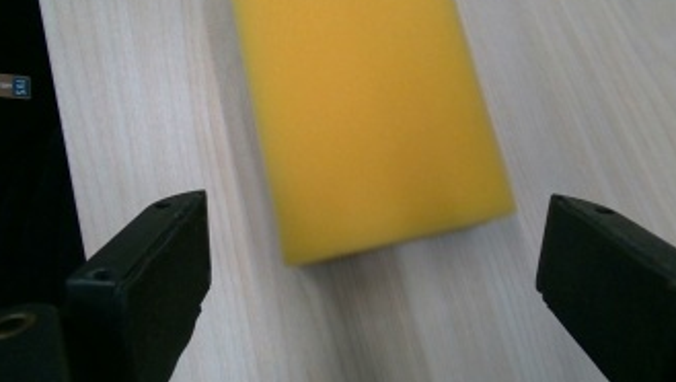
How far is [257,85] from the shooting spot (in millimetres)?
137

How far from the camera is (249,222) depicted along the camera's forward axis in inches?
6.29

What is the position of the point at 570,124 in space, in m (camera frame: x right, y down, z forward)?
(0.087, -0.025, 0.169)

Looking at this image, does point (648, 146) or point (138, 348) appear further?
point (648, 146)

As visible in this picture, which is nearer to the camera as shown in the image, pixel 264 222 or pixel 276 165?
pixel 276 165

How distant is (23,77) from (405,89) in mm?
255

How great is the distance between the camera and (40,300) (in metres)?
0.231

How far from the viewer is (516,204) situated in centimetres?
16.4

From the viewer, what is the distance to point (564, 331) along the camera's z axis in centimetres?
15.8

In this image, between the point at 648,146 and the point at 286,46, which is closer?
the point at 286,46

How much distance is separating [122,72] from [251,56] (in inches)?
2.43

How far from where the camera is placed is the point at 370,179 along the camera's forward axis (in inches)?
5.07

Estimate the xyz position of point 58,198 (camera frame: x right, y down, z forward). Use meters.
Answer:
(-0.159, 0.004, 0.249)

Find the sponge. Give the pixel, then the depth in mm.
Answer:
[362,91], 132 mm

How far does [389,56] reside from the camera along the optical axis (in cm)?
13.4

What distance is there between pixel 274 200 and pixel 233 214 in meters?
0.033

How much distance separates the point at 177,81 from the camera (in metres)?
0.166

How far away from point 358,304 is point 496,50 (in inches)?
4.32
